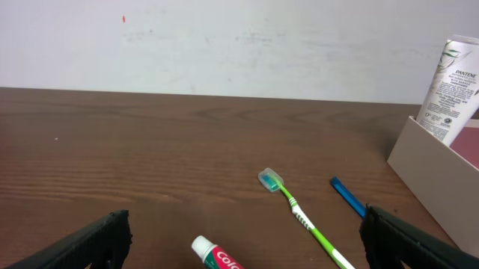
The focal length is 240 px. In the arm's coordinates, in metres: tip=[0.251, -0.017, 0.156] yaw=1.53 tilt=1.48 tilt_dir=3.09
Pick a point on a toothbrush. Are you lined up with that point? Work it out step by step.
Toothbrush: pixel (272, 181)
Where the gripper would land if it went straight down: below the picture
Offset right in the picture ≈ 0.059 m
Offset up in the picture ≈ 0.198 m
Picture right, in the arm's axes = (cos(yaw), sin(yaw)) = (cos(1.53), sin(1.53)) = (0.041, 0.999)
Picture up, in the arm's axes = (-sin(yaw), cos(yaw)) = (-0.999, 0.041)
Move = offset right · picture right + offset up · picture up = 0.059 · (0.041, 0.999) + 0.198 · (-0.999, 0.041) = (-0.195, 0.067) m
New position = tip + move = (0.251, -0.017) + (-0.195, 0.067) = (0.056, 0.050) m
Distance to move = √((-0.195)² + 0.067²) = 0.206 m
Lined up (within 0.02 m)? 0.206 ≥ 0.02, so no
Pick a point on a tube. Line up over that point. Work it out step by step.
Tube: pixel (450, 107)
Where the gripper would land if it went straight down: below the picture
Offset right in the picture ≈ 0.287 m
Offset up in the picture ≈ 0.234 m
Picture right, in the arm's axes = (cos(yaw), sin(yaw)) = (cos(1.53), sin(1.53)) = (0.041, 0.999)
Picture up, in the arm's axes = (-sin(yaw), cos(yaw)) = (-0.999, 0.041)
Move = offset right · picture right + offset up · picture up = 0.287 · (0.041, 0.999) + 0.234 · (-0.999, 0.041) = (-0.222, 0.296) m
New position = tip + move = (0.251, -0.017) + (-0.222, 0.296) = (0.029, 0.279) m
Distance to move = √((-0.222)² + 0.296²) = 0.370 m
Already lined up (within 0.02 m)? 0.370 ≥ 0.02, so no
